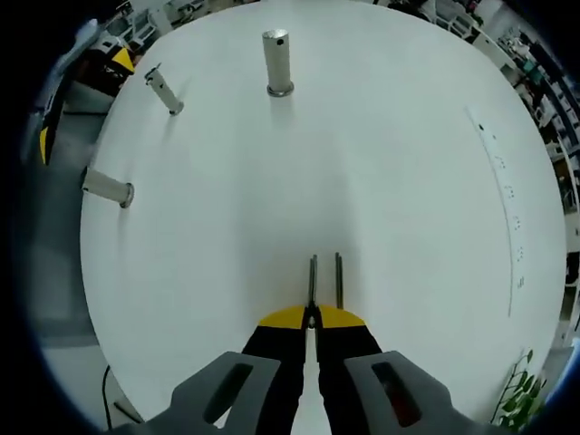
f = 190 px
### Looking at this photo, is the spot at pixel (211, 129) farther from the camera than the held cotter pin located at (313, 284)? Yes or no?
Yes.

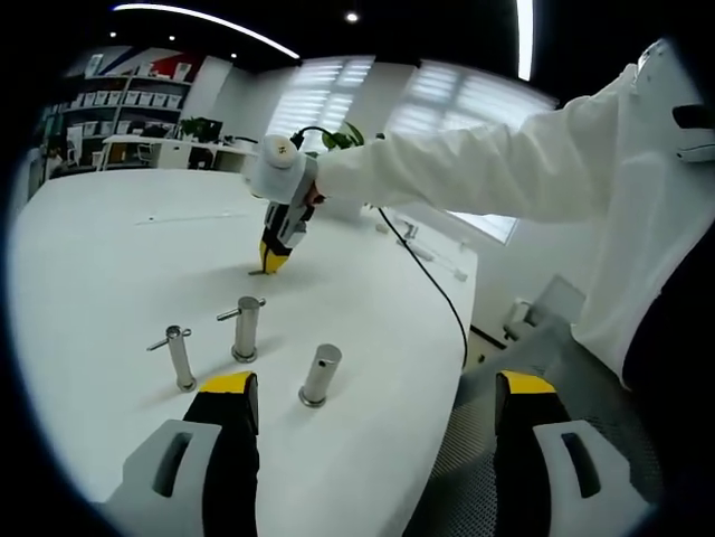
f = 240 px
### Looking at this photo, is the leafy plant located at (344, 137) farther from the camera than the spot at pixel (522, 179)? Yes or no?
Yes.

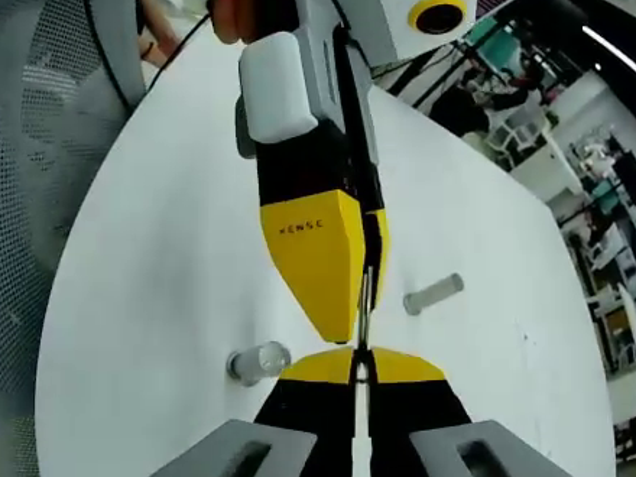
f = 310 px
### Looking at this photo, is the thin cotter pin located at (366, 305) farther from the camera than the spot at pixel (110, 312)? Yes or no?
No.

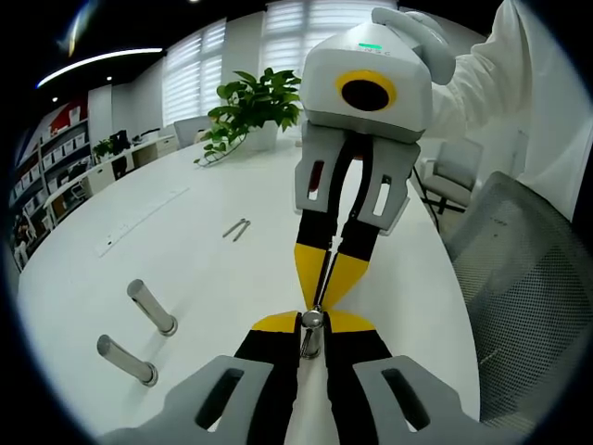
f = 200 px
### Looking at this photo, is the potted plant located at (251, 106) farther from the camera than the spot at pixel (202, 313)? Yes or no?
Yes.

